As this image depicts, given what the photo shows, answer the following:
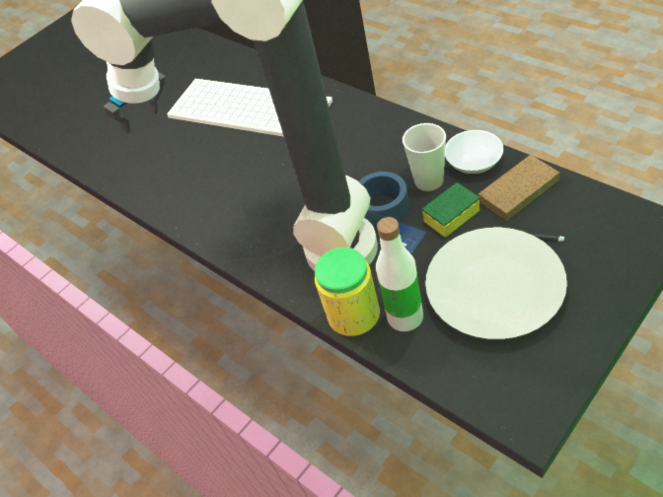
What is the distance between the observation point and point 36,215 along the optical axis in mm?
2759

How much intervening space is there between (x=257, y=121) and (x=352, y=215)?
0.466 m

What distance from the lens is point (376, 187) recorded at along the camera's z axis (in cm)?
135.6

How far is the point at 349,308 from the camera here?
1.111m

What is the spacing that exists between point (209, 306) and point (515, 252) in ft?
4.352

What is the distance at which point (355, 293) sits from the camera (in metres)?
1.090

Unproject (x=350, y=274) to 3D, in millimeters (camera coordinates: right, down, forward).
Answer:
(29, 40, 1090)

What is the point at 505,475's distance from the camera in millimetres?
1793

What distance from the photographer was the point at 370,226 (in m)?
1.276

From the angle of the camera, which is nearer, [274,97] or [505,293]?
[274,97]

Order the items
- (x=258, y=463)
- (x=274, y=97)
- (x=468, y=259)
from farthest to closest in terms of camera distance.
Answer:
(x=468, y=259)
(x=274, y=97)
(x=258, y=463)

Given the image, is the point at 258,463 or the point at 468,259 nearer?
the point at 258,463

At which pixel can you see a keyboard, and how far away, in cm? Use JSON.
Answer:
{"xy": [229, 106], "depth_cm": 160.6}

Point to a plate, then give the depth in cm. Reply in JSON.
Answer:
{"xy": [496, 283], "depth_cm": 118.5}

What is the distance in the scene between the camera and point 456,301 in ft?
3.859

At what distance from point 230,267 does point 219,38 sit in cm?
75.5

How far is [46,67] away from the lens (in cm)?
187.7

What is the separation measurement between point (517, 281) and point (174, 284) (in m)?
1.486

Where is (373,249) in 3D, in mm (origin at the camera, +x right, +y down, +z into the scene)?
(74, 3, 1256)

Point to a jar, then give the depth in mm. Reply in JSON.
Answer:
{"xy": [346, 291], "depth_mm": 1084}
